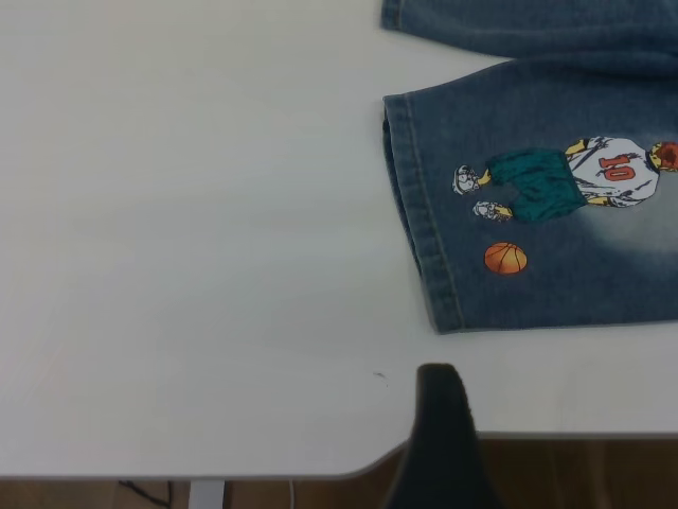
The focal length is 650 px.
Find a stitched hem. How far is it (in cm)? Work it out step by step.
Pixel: (400, 148)
Endpoints: (401, 219), (431, 211)
Apparent size = sqrt((431 - 401)^2 + (219 - 211)^2) = 31 px
Actual size ≈ 2.0 cm
Depth = focal length * actual size / apparent size = 650 * 2.0 / 31 = 41.9 cm
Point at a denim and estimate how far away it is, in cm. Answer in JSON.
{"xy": [591, 94], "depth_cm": 45.9}
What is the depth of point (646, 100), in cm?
45.4
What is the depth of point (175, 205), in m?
0.441
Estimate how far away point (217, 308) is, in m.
0.400
